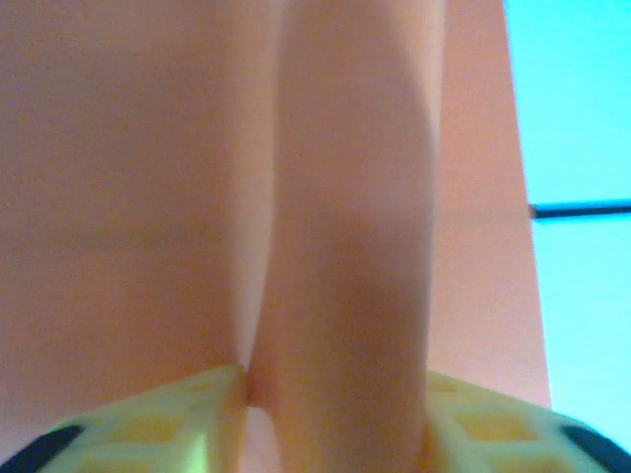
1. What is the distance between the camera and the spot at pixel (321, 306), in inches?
3.3 inches
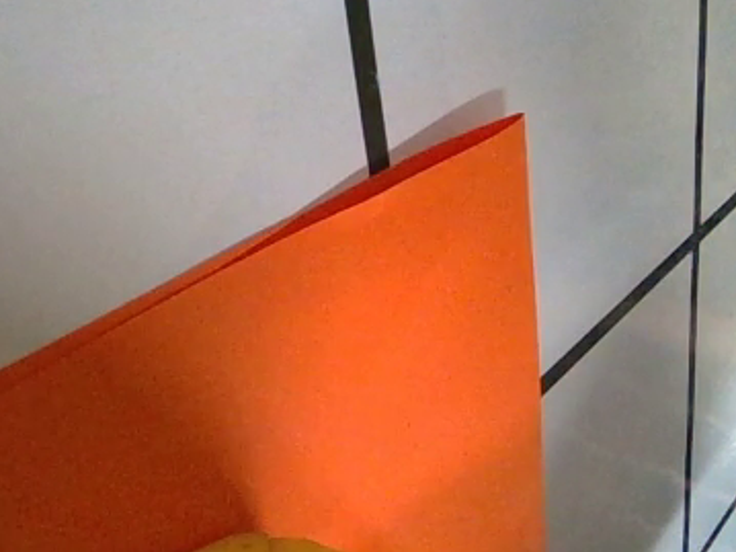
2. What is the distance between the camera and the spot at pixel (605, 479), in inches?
6.8 inches
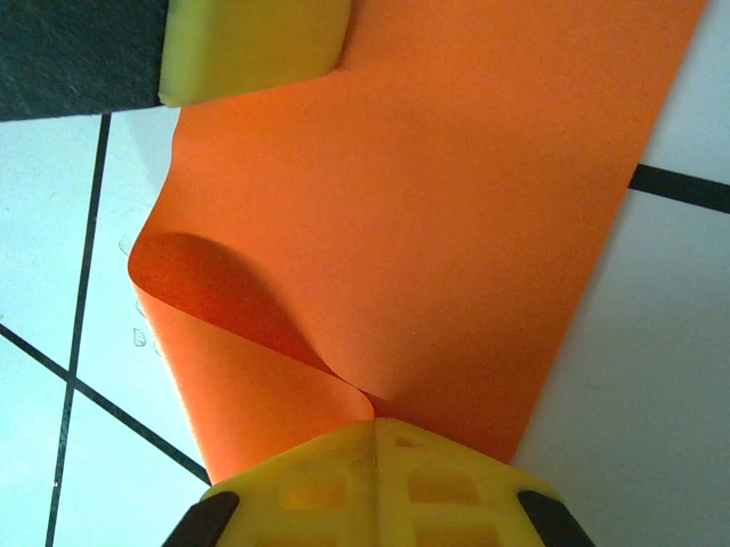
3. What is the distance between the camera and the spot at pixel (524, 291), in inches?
3.1 inches
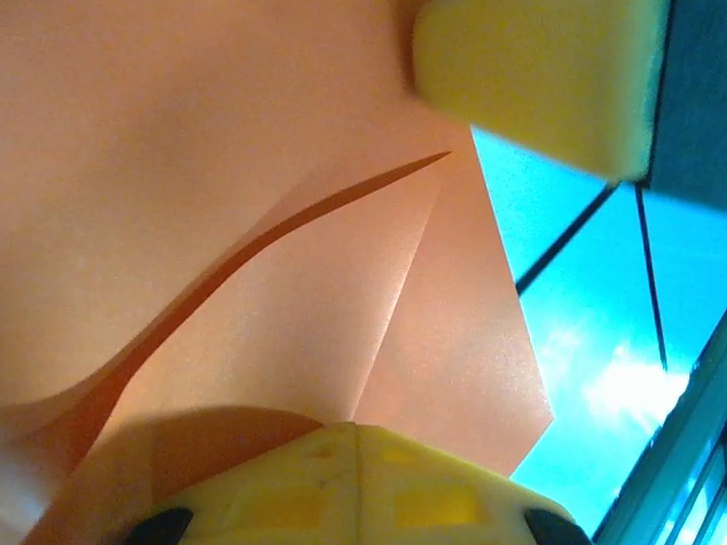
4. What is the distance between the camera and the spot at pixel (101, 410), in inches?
2.6 inches
